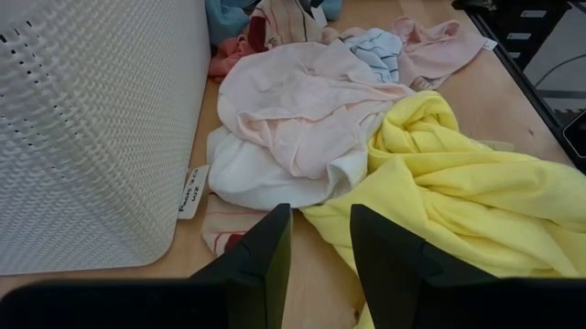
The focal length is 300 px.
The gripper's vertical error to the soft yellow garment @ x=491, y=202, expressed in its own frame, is 2.7 centimetres down.
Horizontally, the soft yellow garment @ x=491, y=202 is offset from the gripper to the right.
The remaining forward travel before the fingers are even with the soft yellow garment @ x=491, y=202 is 6.8 centimetres.
